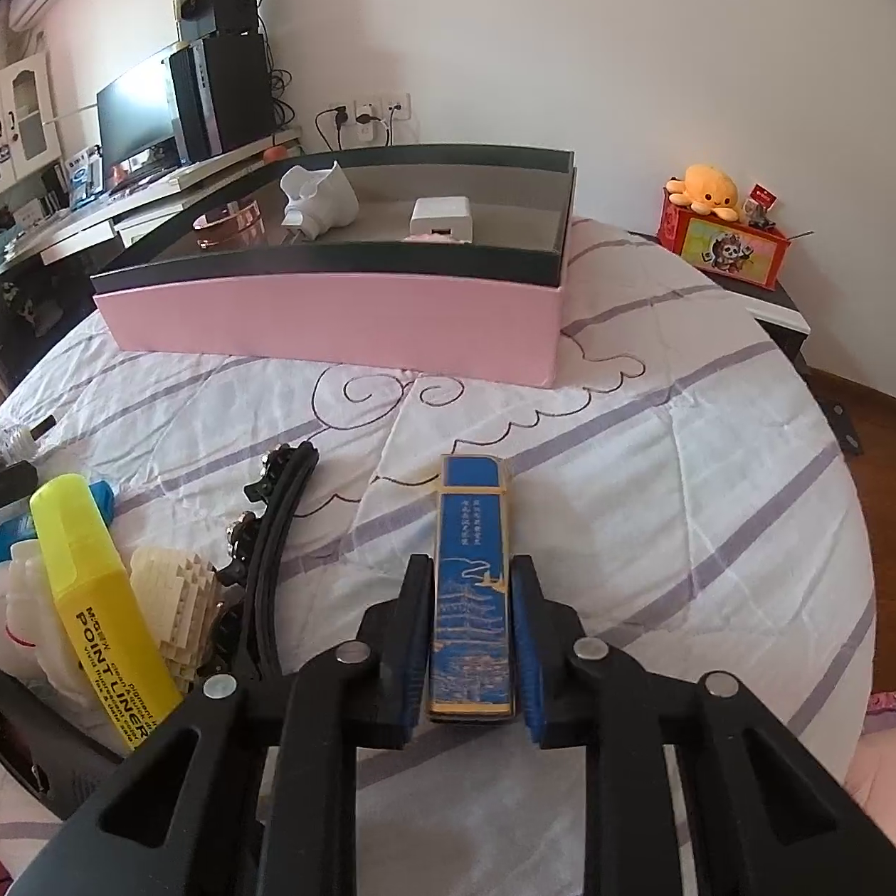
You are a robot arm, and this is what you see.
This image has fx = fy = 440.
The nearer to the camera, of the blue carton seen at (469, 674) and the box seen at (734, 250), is the blue carton.
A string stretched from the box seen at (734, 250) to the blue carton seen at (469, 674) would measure 118cm.
